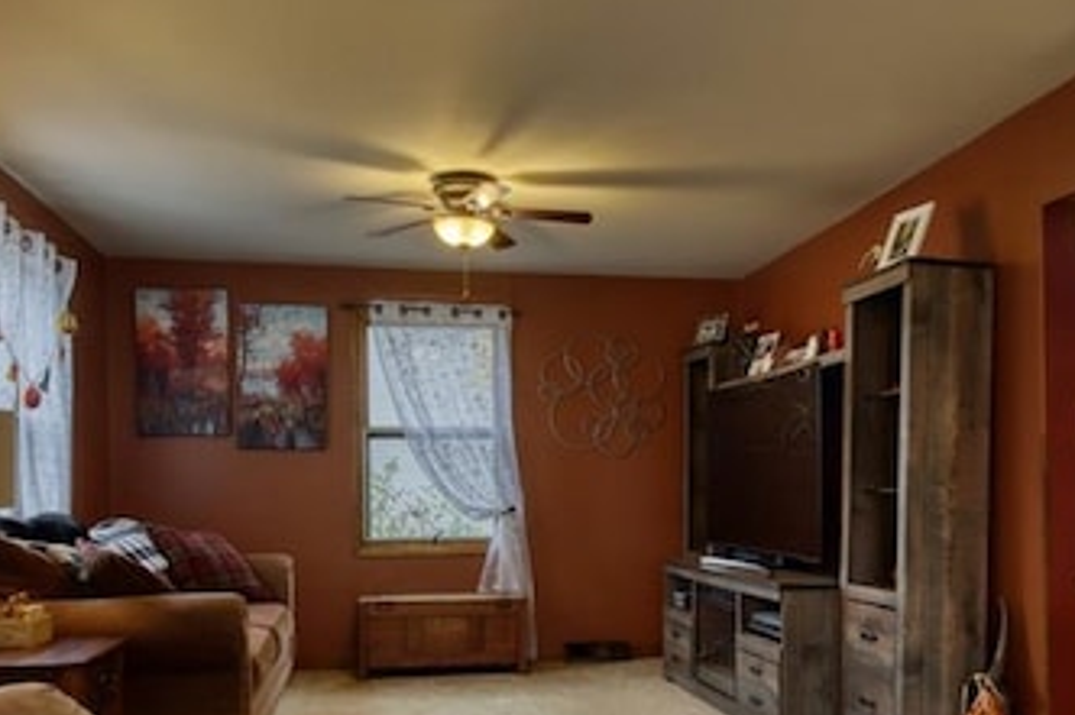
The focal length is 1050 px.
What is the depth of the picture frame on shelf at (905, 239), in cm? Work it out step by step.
Opposite edges: (934, 201), (877, 267)
True span: about 34.3 cm
Span in pixels = sqrt((934 - 877)^2 + (267 - 201)^2) = 87 px
Depth = focal length * true span / span in pixels = 1050 * 34.3 / 87 = 414.0 cm
